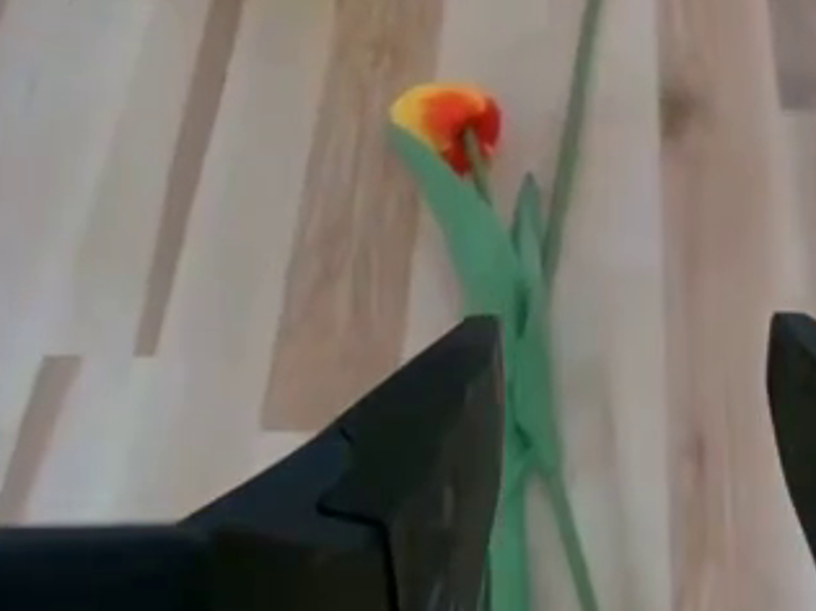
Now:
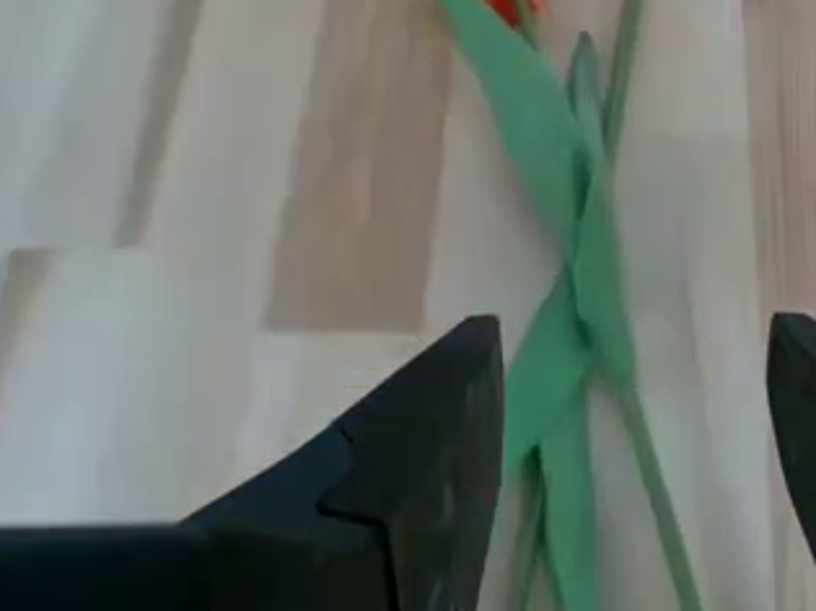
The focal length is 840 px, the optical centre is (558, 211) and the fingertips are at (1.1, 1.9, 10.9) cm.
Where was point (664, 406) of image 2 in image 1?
[585, 497]
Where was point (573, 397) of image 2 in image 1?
[514, 490]
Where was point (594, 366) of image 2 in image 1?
[531, 463]
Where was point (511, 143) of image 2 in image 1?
[464, 277]
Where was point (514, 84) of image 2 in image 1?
[467, 227]
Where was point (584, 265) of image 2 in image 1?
[522, 380]
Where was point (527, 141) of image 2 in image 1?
[477, 275]
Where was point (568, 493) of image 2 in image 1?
[508, 571]
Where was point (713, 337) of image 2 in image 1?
[626, 442]
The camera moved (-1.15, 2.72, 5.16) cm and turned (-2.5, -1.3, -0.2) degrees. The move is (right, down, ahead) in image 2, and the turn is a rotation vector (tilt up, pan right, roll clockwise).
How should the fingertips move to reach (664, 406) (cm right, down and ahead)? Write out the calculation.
Match in image 1: (585, 497)
Lens distortion: small
Without the rotation = (585, 497) rotated by (2.5, 1.3, 0.2) degrees = (603, 457)
Parallax in x = 603 - 664 = -61 px
Pixels from centre = 603 - 558 = 45 px
Depth = (focal length * move right - pixels from centre * move ahead) / parallax = (840 * (-1.15) - 45 * 5.16) / (-61) = (-966 - 232.2) / (-61) = -1198.2 / (-61) = 19.6 cm
Right of the camera = (x - centre x) * depth / focal length = (664 - 558) * 19.6 / 840 = 2.5 cm
Down from the camera = (y - centre y) * depth / focal length = (406 - 211) * 19.6 / 840 = 4.6 cm
Offset = (right, down, depth) - fingertips = (2.5, 4.6, 19.6) - (1.1, 1.9, 10.9) = (1.4, 2.7, 8.7) cm
Would the fingertips close on that exact spot? no
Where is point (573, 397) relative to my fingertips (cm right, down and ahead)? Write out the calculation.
Match in image 1: (514, 490)
Lens distortion: small
Without the rotation = (514, 490) rotated by (2.5, 1.3, 0.2) degrees = (533, 450)
Parallax in y = 450 - 397 = 53 px
Pixels from centre = 450 - 211 = 239 px
Depth = (focal length * move down - pixels from centre * move ahead) / parallax = (840 * 2.72 - 239 * 5.16) / 53 = (2284.8 - 1233.24) / 53 = 1051.56 / 53 = 19.8 cm
Right of the camera = (x - centre x) * depth / focal length = (573 - 558) * 19.8 / 840 = 0.4 cm
Down from the camera = (y - centre y) * depth / focal length = (397 - 211) * 19.8 / 840 = 4.4 cm
Offset = (right, down, depth) - fingertips = (0.4, 4.4, 19.8) - (1.1, 1.9, 10.9) = (-0.7, 2.5, 8.9) cm
Would the fingertips close on that exact spot? no
